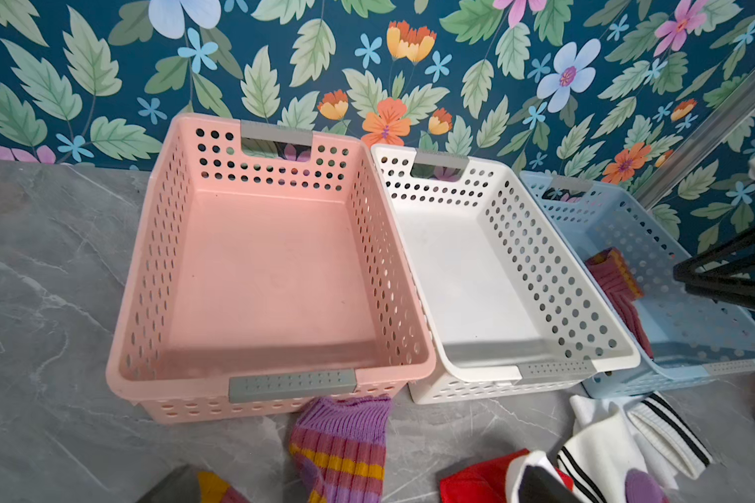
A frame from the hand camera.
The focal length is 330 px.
how much to nudge the hand left or right for the pink basket at [270, 310]
Use a full sentence.

The left/right gap between the gripper fingers and the pink basket at [270, 310] measures 3.7 inches left.

The gripper must shift which way to line up with the white basket at [525, 326], left or right? Use a full sentence.

Aligning the TCP with the white basket at [525, 326] requires a shift to the right.

How far does the white basket at [525, 326] lie from the point of view of this shot? Use a full sentence.

The white basket at [525, 326] appears at a camera distance of 16.1 inches.

What is the projected distance from the fingertips to the pink basket at [270, 310] along the approach direction? Use a full sentence.

Looking down the gripper's axis, the fingertips are behind the pink basket at [270, 310] by 8.9 inches.

